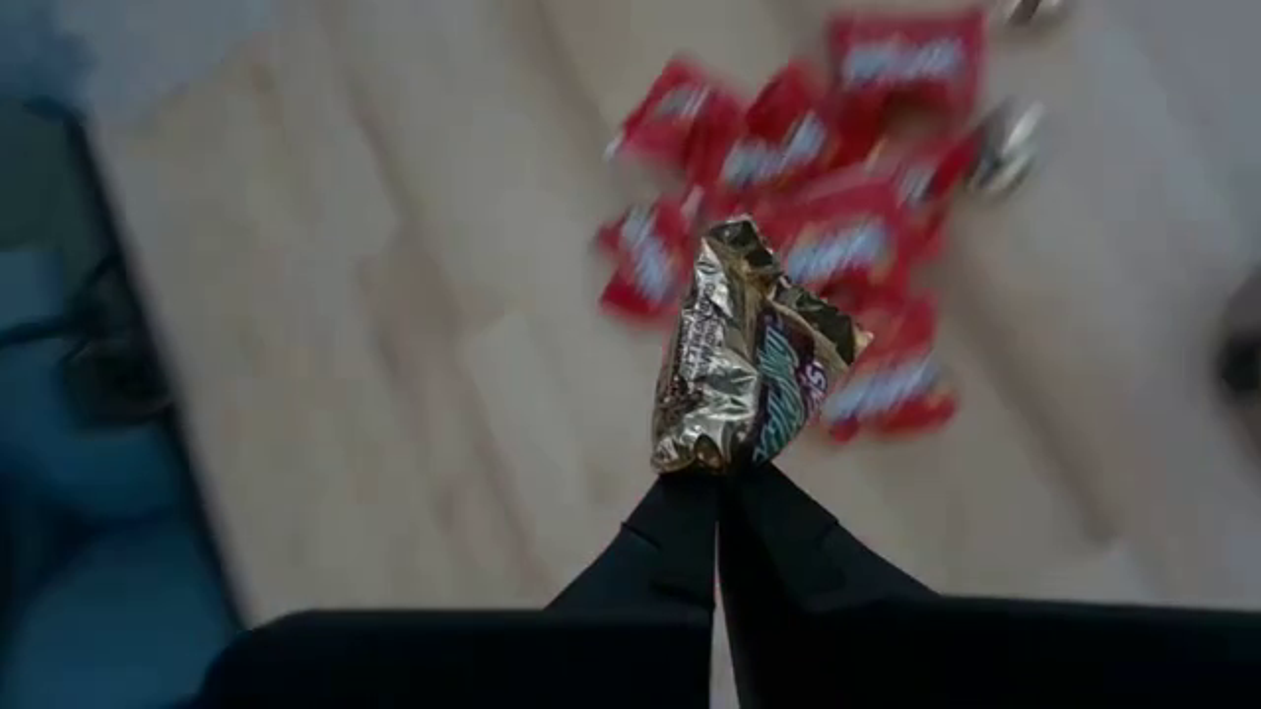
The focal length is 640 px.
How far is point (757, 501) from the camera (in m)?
0.081
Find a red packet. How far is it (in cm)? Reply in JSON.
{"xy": [909, 58], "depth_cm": 31.8}
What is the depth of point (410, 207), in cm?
39.4
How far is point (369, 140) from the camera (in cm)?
40.4
